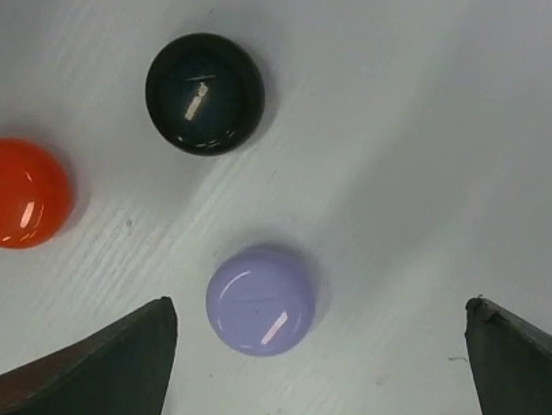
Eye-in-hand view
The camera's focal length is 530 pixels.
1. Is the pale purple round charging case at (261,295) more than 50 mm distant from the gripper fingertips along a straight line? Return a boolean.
True
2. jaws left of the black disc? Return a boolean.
False
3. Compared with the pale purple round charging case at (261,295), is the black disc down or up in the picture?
Up.
